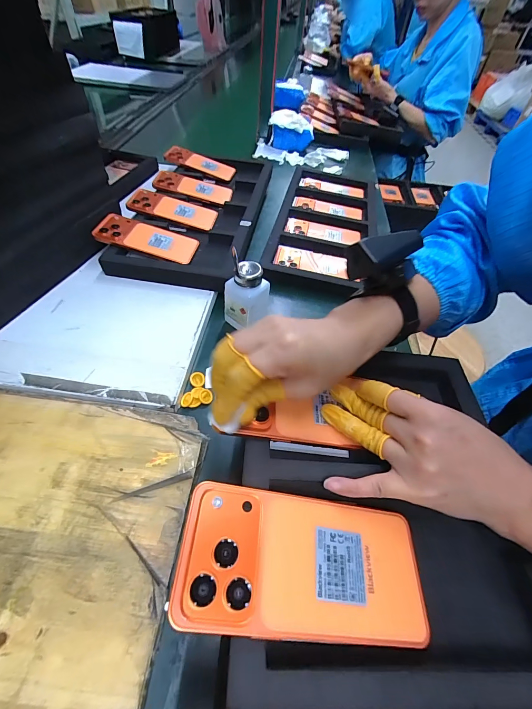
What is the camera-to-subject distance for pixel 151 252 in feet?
1.772

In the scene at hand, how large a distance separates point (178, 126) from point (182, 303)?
47.84 inches

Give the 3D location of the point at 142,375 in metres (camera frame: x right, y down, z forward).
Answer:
(-0.168, 0.029, 0.411)

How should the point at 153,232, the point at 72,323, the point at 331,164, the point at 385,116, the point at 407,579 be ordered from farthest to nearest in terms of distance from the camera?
the point at 385,116 > the point at 331,164 > the point at 153,232 > the point at 72,323 > the point at 407,579

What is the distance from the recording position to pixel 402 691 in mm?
166

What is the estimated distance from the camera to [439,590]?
0.708ft

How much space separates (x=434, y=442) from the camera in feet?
0.691

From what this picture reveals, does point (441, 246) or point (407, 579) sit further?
point (441, 246)

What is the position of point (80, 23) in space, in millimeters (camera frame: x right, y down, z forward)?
(-1105, -1976, 1806)

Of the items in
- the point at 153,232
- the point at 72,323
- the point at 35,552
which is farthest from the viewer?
the point at 153,232

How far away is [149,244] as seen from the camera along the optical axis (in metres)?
0.549

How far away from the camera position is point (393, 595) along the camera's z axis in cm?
19.9

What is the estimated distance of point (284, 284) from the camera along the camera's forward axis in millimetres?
591

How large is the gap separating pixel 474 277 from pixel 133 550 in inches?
16.16

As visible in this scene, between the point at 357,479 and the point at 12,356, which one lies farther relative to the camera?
the point at 12,356

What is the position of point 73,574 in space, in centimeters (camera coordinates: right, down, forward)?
(-17.7, 20.3, 27.8)

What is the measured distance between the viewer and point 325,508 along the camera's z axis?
0.715 feet

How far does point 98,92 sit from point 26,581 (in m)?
1.521

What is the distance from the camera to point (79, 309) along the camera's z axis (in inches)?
18.85

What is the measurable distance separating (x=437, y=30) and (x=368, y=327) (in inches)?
54.86

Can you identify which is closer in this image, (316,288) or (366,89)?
(316,288)

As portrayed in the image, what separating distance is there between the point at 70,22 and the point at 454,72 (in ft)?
7.233

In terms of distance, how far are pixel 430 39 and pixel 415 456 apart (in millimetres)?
1497
